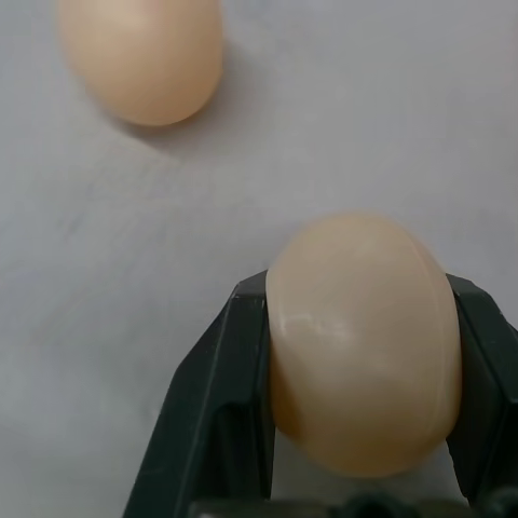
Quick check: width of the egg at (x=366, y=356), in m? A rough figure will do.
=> Looks like 0.03 meters.
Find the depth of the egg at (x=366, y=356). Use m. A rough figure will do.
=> Approximately 0.07 meters.
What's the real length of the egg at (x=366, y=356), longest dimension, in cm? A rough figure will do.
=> 5 centimeters or so.
